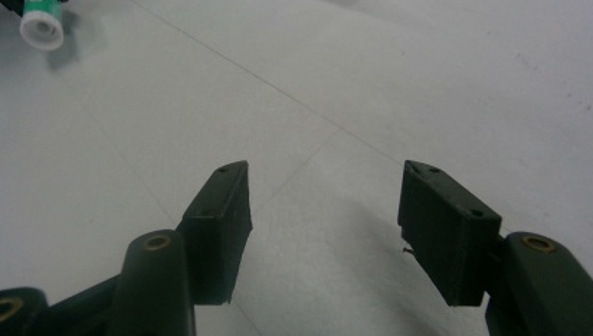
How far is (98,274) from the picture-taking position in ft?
0.505

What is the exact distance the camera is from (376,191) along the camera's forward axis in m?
0.141

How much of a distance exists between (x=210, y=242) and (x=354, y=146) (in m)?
0.101

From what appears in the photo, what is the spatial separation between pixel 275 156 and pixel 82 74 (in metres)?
0.195

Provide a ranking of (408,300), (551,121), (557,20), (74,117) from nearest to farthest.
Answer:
(408,300) → (551,121) → (557,20) → (74,117)

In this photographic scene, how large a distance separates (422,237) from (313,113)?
0.101m

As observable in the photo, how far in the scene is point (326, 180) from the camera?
150mm

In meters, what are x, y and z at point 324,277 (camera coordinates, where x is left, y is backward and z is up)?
(-0.011, -0.128, -0.045)

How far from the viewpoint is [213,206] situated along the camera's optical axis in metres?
0.073

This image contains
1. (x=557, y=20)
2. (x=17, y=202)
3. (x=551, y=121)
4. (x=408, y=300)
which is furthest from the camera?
(x=17, y=202)

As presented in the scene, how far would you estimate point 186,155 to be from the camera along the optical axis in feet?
0.589

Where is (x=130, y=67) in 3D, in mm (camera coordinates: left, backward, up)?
(127, -238, 77)

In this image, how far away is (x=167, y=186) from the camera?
0.171 metres

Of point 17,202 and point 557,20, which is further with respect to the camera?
point 17,202

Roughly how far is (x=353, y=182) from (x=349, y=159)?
1.3 centimetres

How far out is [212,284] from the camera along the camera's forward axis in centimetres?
7.3

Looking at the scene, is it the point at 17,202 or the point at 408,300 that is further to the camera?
the point at 17,202

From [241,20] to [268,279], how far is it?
0.189 meters

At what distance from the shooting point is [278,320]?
124 millimetres

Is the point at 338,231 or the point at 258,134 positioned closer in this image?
the point at 338,231

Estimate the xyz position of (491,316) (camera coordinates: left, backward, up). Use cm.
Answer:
(-4.4, -7.0, -3.4)

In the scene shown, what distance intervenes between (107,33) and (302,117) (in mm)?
218

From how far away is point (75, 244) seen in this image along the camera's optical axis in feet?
0.546
